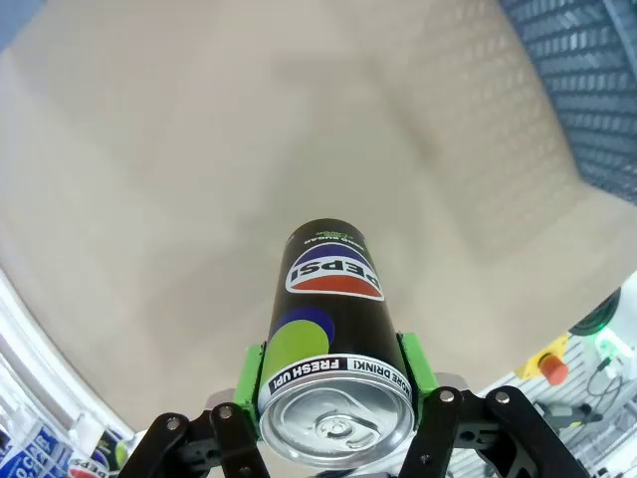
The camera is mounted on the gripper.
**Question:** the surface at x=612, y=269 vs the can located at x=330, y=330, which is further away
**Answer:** The surface at x=612, y=269

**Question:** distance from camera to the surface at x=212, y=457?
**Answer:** About 9.7 cm

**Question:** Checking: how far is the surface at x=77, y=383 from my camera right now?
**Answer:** About 32.0 cm

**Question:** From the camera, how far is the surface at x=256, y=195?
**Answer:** About 27.8 cm

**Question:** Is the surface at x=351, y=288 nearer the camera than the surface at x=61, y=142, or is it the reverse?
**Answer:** The surface at x=351, y=288

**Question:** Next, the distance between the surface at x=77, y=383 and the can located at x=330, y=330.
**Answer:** About 36.4 cm

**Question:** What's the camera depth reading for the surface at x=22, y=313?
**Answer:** About 28.9 cm

